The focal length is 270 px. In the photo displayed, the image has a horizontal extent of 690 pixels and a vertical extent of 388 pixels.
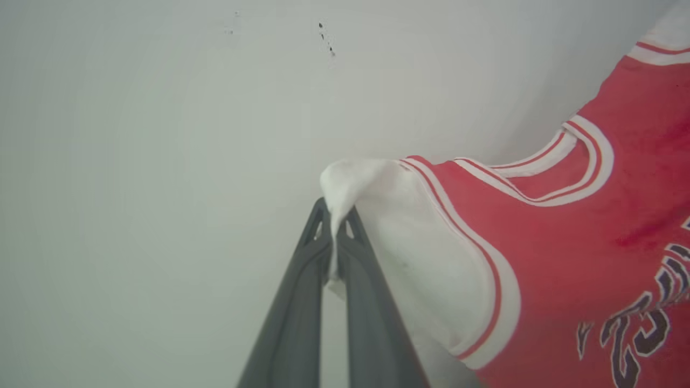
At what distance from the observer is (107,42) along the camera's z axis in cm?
27.7

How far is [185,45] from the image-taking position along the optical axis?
29.5cm

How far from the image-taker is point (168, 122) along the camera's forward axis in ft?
1.01

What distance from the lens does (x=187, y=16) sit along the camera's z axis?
0.945 ft

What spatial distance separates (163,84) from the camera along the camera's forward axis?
0.30 metres

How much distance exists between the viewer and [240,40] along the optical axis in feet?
1.02

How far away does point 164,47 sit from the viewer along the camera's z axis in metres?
0.29

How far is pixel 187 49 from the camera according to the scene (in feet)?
0.97

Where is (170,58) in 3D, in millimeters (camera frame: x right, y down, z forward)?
(-196, -145, 295)

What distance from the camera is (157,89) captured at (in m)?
0.30
